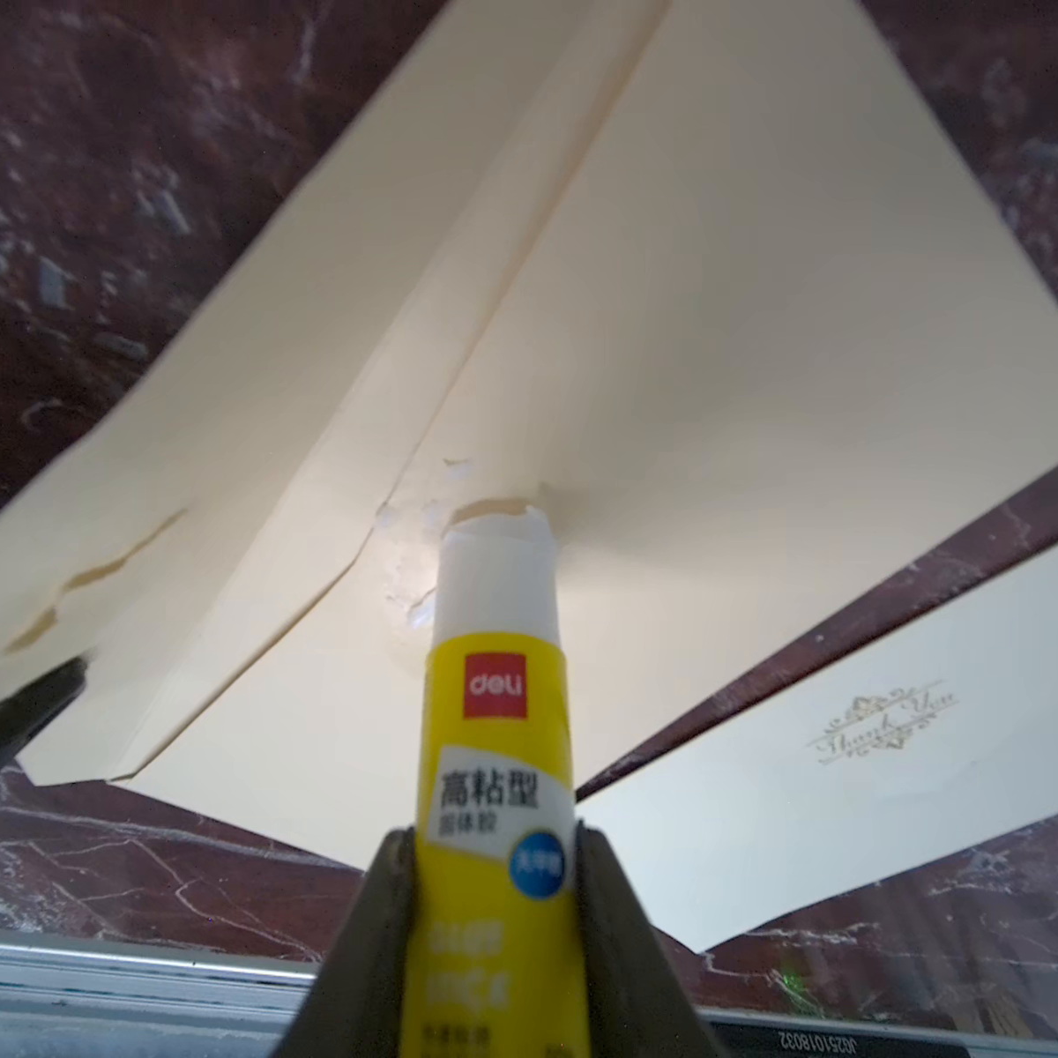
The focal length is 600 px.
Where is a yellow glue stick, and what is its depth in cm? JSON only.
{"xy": [495, 967], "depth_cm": 7.2}
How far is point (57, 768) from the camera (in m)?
0.156
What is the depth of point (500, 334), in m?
0.096
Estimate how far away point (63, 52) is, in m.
0.075
